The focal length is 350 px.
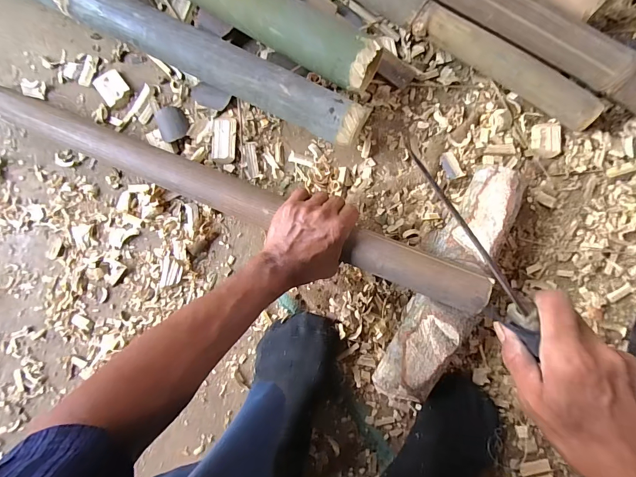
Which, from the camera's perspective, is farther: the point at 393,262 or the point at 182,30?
the point at 182,30

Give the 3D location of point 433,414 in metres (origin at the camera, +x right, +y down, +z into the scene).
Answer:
(0.151, 0.231, 0.459)

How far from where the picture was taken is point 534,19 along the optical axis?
46.5cm

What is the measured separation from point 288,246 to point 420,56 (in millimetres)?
364

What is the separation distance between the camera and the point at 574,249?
0.49 m

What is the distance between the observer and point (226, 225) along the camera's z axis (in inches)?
20.91

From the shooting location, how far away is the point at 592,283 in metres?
0.49

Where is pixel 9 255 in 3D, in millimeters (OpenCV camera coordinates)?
(-487, 27, 532)

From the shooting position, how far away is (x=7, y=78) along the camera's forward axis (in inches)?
21.95

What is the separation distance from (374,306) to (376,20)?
43.0cm

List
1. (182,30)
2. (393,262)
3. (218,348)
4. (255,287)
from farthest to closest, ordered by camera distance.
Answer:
(182,30), (393,262), (255,287), (218,348)

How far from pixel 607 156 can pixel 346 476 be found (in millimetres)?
582

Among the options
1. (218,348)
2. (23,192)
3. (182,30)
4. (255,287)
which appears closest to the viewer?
(218,348)

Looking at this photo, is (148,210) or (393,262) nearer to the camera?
(393,262)

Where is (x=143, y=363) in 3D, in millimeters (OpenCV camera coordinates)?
(-146, 105, 286)

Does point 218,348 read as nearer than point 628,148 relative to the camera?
Yes

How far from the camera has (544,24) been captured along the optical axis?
463 mm

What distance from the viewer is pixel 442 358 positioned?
443 millimetres

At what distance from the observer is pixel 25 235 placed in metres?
0.53

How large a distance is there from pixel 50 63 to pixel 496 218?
0.72 metres

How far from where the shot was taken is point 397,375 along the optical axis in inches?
17.25

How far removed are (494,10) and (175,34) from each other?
1.441 ft

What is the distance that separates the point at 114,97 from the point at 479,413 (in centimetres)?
70.8
